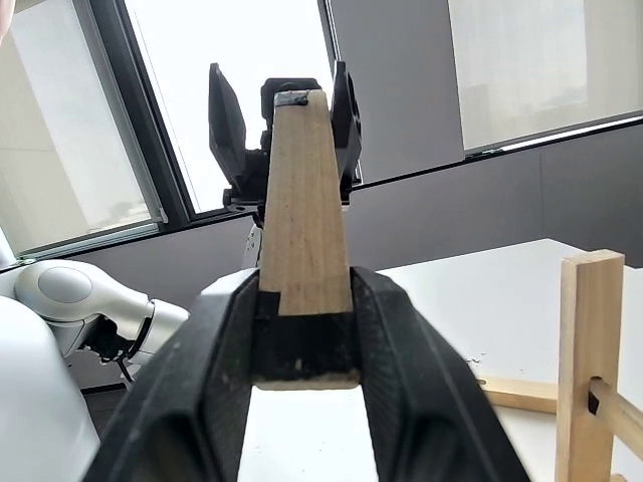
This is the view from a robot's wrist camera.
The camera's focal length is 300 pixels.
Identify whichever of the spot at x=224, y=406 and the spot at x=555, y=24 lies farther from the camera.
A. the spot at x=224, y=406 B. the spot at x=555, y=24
B

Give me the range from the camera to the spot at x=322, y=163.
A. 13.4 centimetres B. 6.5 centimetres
A

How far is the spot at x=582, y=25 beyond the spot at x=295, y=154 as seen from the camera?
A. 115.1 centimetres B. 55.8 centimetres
A

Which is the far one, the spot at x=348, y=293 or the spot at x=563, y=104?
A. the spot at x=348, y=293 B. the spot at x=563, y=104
B

